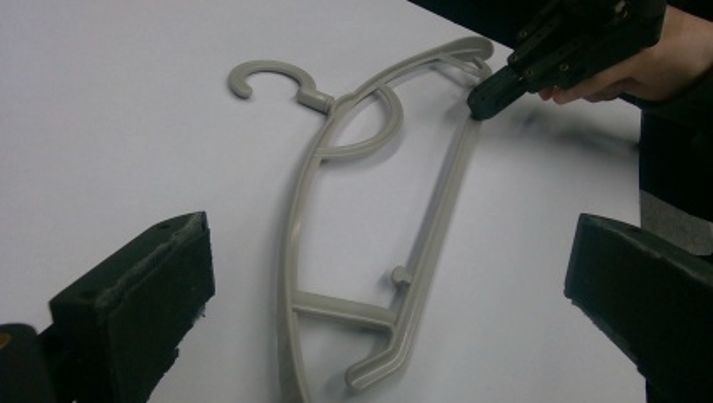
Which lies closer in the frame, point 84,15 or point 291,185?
point 291,185

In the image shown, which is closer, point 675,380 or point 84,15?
point 675,380

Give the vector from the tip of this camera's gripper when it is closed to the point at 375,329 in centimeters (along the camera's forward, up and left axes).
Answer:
(6.8, -5.6, 0.0)

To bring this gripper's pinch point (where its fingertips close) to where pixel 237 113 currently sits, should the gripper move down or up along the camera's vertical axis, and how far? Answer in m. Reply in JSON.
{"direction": "up", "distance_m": 0.072}

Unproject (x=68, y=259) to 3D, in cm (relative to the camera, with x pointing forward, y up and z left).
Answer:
(16.7, -2.7, 13.3)

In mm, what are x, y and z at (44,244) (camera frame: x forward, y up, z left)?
(169, -20, 146)

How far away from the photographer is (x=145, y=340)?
0.210 feet

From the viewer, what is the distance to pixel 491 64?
40.3 centimetres

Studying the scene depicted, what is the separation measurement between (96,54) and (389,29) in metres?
0.291

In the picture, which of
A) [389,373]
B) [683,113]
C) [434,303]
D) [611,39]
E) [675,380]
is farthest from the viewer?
[683,113]

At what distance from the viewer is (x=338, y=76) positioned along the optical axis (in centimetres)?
33.1

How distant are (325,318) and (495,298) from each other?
10.1cm

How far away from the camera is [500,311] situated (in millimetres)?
205

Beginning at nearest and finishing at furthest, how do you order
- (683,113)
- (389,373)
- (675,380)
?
(675,380) < (389,373) < (683,113)

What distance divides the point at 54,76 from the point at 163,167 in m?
0.116

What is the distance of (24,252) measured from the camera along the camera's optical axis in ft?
0.540

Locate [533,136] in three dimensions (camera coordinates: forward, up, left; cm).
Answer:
(33.8, 6.0, -16.4)

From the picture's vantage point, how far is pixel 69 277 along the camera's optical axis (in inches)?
6.36

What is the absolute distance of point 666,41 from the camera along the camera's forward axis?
0.853 ft

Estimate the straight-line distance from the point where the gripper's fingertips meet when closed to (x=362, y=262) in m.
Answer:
0.095

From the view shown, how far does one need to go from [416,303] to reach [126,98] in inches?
9.21

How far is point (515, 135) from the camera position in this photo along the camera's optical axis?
0.332 meters

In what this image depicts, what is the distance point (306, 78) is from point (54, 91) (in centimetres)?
17.5

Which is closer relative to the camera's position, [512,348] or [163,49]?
[512,348]

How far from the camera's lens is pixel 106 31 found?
296 mm

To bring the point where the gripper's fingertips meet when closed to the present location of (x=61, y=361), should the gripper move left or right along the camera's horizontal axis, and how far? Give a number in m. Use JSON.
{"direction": "left", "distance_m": 0.054}

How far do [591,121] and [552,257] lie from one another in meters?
0.218
